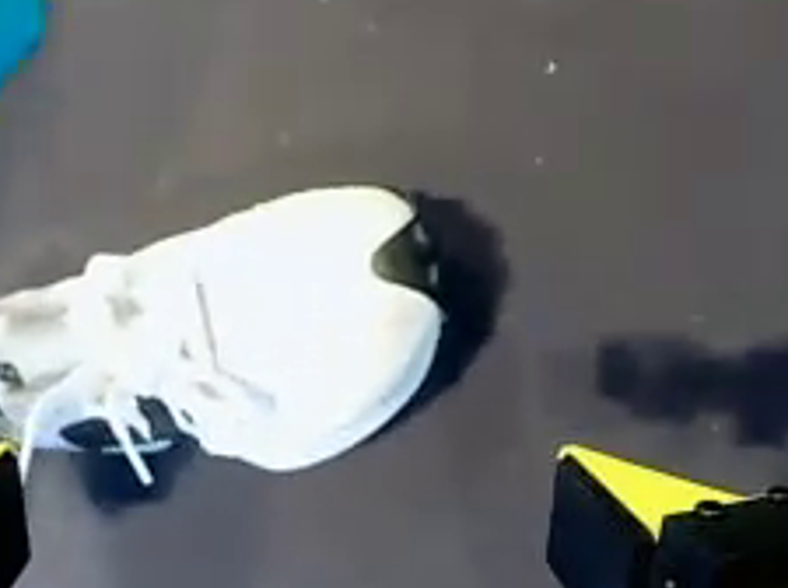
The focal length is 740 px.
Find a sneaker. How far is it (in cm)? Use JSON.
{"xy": [243, 330], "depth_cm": 26.1}
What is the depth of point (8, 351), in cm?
30.0
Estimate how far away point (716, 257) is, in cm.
21.5
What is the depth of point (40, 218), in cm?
50.7
